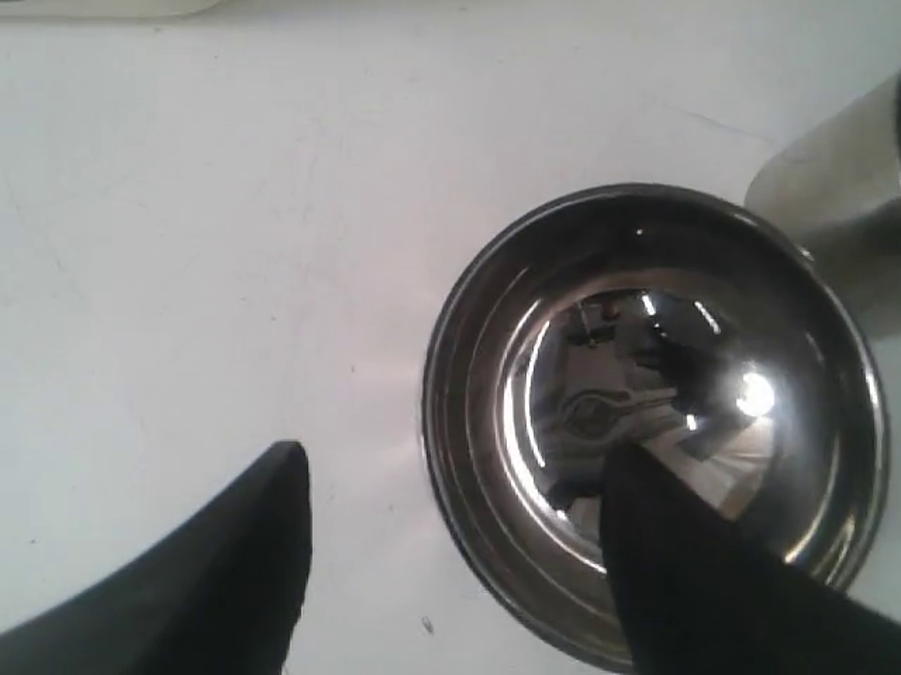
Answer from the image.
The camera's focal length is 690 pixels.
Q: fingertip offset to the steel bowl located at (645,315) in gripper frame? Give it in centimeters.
right 5.1 / up 0.4 / forward 7.3
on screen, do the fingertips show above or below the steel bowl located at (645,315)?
below
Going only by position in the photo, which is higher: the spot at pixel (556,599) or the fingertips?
the fingertips
